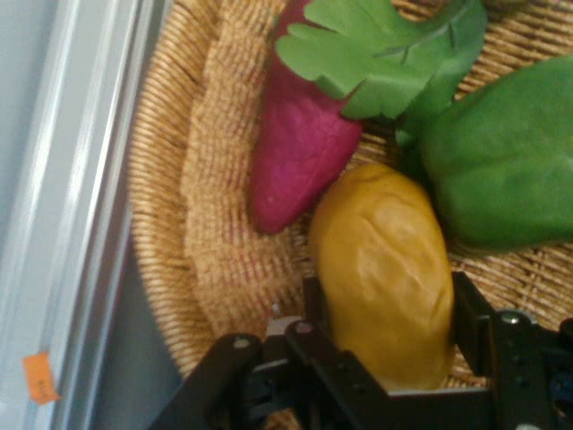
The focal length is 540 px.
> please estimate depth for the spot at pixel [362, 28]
~221 millimetres.
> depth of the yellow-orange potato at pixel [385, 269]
~167 millimetres.
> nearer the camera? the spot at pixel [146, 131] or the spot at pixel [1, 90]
The spot at pixel [146, 131].
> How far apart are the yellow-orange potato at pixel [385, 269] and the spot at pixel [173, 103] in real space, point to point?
~104 millimetres.
